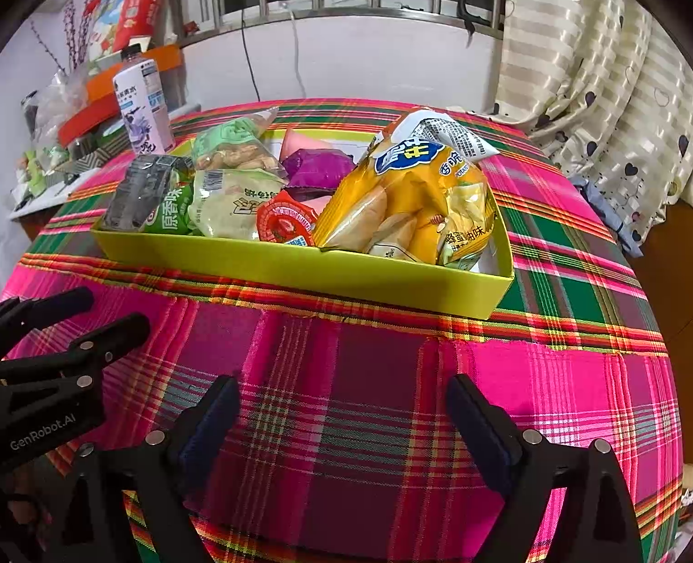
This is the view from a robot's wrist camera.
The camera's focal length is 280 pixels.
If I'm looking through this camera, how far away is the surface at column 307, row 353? approximately 12.5 centimetres
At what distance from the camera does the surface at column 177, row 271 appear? approximately 15.8 centimetres
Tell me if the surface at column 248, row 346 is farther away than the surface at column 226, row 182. no
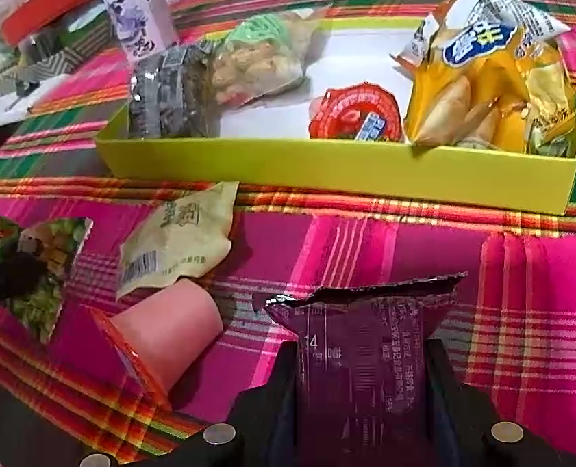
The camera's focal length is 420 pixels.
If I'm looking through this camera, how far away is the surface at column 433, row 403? approximately 8.8 centimetres
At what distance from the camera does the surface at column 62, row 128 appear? approximately 39.0 centimetres
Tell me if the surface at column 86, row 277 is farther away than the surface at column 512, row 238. yes
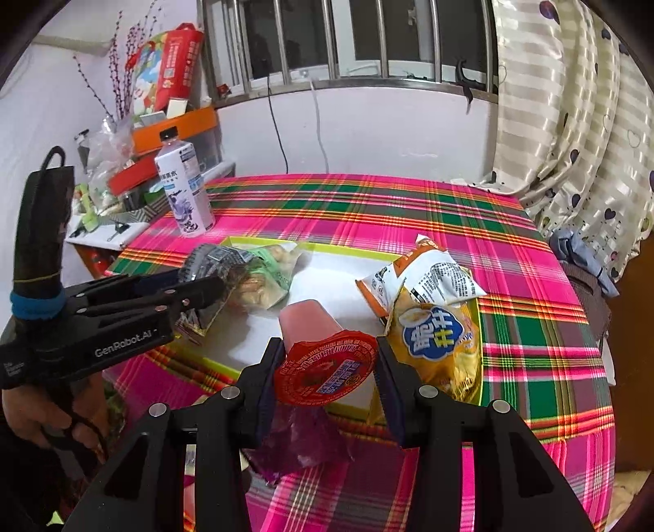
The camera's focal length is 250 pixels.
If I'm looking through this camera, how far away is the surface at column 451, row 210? approximately 37.4 centimetres
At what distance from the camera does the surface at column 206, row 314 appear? approximately 17.5 centimetres
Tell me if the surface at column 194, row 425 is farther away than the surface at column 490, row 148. no
